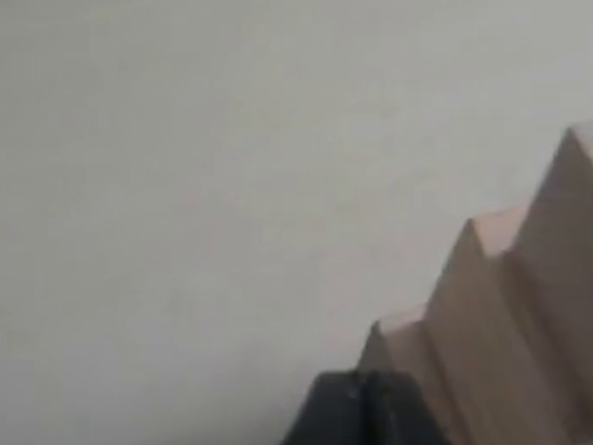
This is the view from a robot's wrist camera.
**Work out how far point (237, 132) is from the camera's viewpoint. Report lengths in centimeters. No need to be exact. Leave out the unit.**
40

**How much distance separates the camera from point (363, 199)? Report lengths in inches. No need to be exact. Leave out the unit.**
15

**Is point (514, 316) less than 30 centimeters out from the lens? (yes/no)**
Yes

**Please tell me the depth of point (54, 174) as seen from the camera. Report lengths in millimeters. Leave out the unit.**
376

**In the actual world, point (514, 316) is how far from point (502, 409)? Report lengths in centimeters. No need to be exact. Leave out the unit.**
3

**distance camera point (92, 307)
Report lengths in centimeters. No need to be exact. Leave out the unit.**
34

